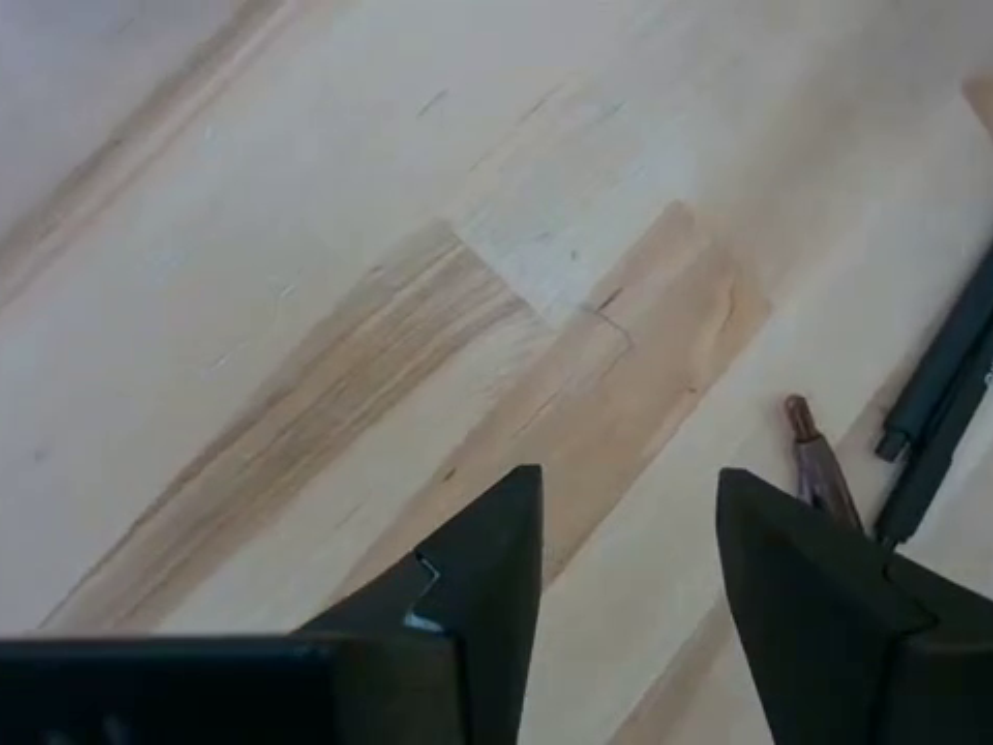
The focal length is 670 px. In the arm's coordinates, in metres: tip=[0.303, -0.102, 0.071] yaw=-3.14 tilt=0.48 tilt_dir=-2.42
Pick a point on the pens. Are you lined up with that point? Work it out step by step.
Pens: at (985, 305)
Spot straight below the gripper: (513, 443)
Offset right in the image ≈ 0.151 m
Offset up in the image ≈ 0.039 m
Image right, in the arm's axes = (cos(yaw), sin(yaw)) = (cos(-3.14), sin(-3.14)) = (-1.000, -0.002)
Image up, in the arm's axes = (-sin(yaw), cos(yaw)) = (0.002, -1.000)
Move = offset right * image right + offset up * image up = 0.151 * (-1.000, -0.002) + 0.039 * (0.002, -1.000) = (-0.151, -0.039) m
Target = tip + move = (0.303, -0.102) + (-0.151, -0.039) = (0.152, -0.141) m
Length of the move = sqrt((-0.151)^2 + (-0.039)^2) = 0.156 m
Lined up (within 0.02 m)? 0.156 >= 0.02, so no
